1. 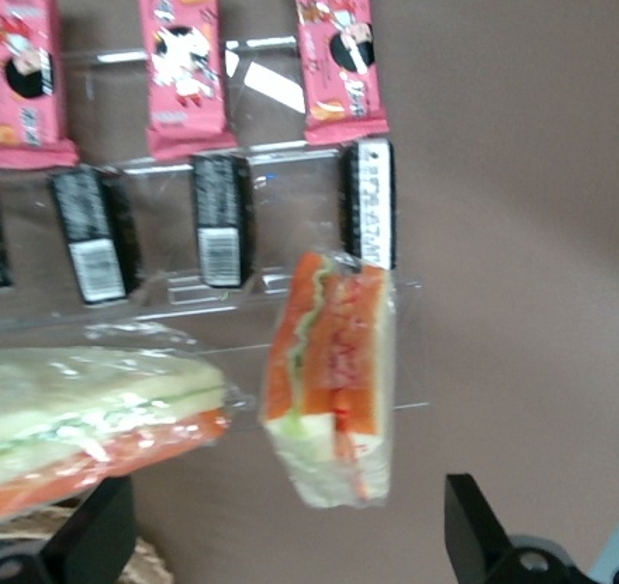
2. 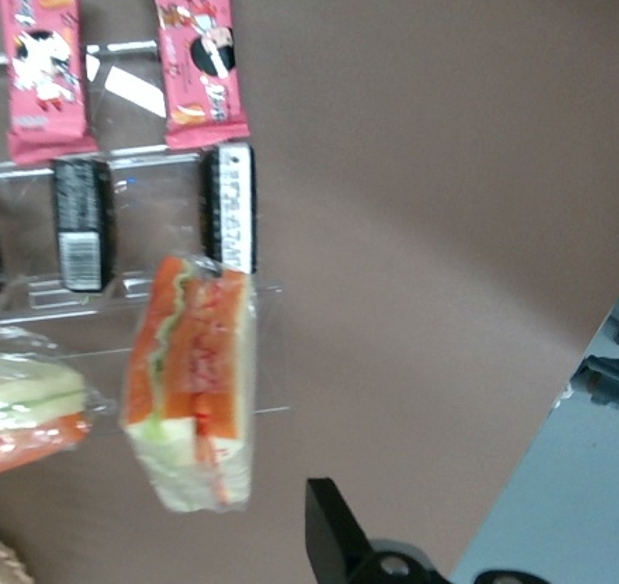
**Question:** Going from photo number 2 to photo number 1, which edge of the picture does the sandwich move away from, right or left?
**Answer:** left

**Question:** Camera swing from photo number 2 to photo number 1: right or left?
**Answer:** left

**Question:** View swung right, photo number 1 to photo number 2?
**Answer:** yes

